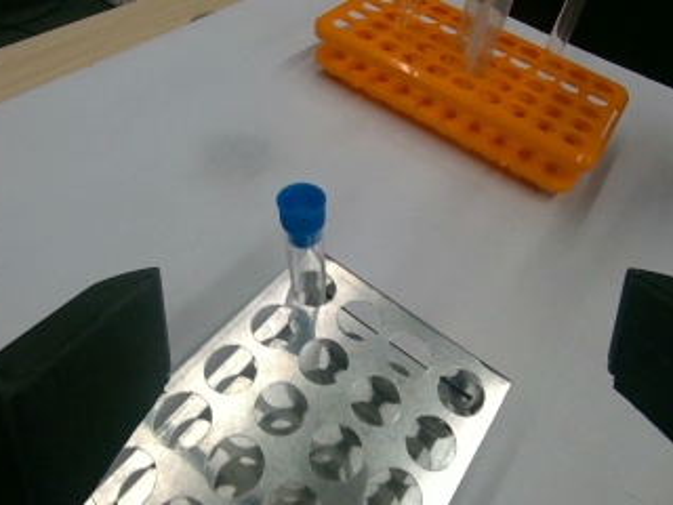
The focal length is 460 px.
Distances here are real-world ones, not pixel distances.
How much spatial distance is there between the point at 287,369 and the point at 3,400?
4.72 inches

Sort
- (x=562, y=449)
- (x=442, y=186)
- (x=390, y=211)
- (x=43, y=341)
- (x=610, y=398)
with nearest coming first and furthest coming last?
(x=43, y=341) < (x=562, y=449) < (x=610, y=398) < (x=390, y=211) < (x=442, y=186)

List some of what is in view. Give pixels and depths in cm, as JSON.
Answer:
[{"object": "blue-capped tube", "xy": [303, 247], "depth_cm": 16.3}]

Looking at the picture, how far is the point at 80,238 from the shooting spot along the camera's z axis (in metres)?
0.275

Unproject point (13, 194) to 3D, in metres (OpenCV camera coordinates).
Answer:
(-0.202, -0.036, 0.287)

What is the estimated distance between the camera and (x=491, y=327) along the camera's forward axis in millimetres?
276

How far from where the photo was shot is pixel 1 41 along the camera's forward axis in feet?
4.737

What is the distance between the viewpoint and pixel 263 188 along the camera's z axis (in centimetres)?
31.8

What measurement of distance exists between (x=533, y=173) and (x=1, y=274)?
0.349 meters

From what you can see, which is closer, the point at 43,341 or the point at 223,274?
the point at 43,341

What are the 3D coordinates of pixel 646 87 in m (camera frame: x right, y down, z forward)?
(0.324, -0.173, 0.466)

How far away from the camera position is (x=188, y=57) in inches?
15.53

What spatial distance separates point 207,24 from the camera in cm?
42.9

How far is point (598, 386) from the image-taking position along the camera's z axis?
261 mm

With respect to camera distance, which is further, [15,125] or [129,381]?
[15,125]

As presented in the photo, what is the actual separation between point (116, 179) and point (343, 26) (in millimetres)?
216

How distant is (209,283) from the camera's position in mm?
269

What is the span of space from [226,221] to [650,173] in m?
0.357
